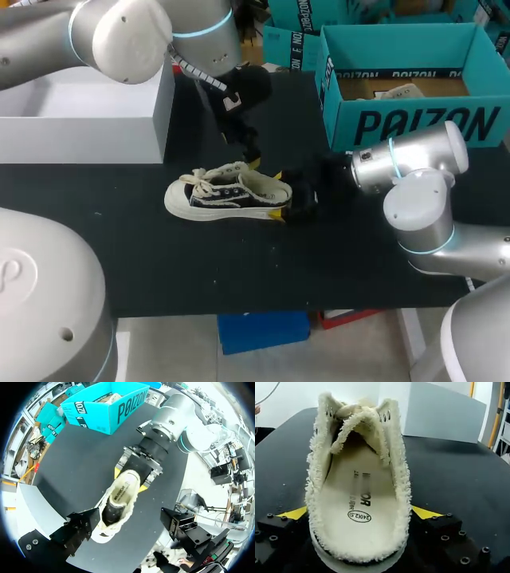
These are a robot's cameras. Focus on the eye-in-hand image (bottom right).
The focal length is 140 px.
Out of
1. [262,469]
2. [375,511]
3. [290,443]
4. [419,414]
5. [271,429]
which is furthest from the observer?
[271,429]

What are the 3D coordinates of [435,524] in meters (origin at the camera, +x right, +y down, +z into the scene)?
(0.034, 0.031, 0.082)

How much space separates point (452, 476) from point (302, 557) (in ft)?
0.74

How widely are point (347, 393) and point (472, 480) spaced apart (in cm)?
129.0

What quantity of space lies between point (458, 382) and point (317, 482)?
66.64 inches

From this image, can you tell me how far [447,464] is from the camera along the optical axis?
0.25m

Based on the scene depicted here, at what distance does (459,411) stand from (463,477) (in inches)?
8.55

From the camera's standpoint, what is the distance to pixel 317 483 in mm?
84

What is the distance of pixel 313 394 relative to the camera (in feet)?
3.37

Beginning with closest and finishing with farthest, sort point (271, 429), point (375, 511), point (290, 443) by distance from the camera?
point (375, 511)
point (290, 443)
point (271, 429)

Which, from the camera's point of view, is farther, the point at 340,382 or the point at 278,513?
the point at 340,382

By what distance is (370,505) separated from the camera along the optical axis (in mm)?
109

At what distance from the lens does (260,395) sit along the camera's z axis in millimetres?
820

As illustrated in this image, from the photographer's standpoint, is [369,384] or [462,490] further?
[369,384]

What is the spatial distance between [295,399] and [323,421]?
1371mm

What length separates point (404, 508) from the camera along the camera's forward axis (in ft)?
0.30

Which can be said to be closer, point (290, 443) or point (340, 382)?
point (290, 443)

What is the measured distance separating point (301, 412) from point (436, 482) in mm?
552

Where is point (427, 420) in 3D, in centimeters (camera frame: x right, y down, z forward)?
(11.7, -13.8, 32.2)

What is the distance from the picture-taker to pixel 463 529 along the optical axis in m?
0.13

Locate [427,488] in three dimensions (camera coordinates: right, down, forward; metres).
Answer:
(0.060, 0.015, 0.184)

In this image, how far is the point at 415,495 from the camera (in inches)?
6.66

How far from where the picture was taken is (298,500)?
13.0 cm
